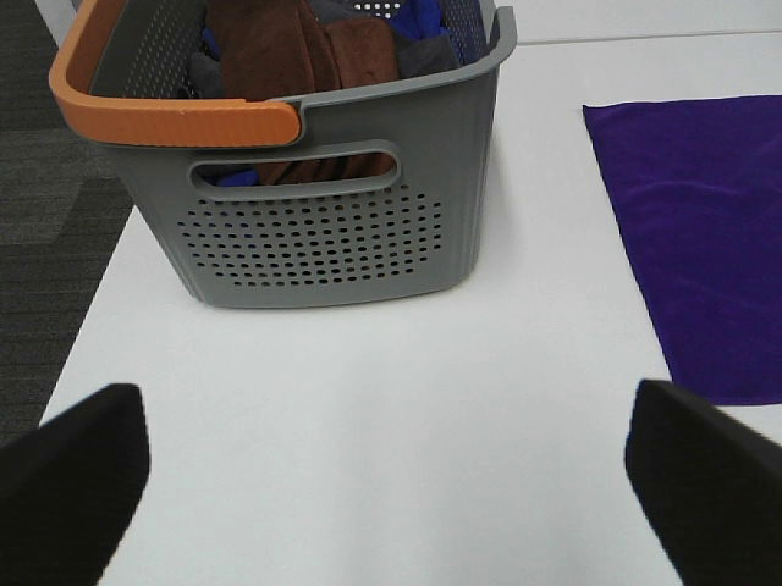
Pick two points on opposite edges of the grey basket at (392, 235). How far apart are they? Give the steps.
Actual span ≈ 24.4 cm
Edge pixels: (170, 260), (492, 125)
Apparent span = √((492 − 170)² + (260 − 125)²) = 349 px
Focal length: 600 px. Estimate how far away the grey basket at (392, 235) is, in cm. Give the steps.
Distance = focal length × actual span / apparent span = 600 × 24.4 / 349 = 41.9 cm
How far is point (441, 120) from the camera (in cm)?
34.3
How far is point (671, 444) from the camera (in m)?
0.106
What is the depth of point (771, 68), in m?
0.656
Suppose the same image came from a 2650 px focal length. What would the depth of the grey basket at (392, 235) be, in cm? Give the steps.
Distance = focal length × actual span / apparent span = 2650 × 24.4 / 349 = 185.3 cm
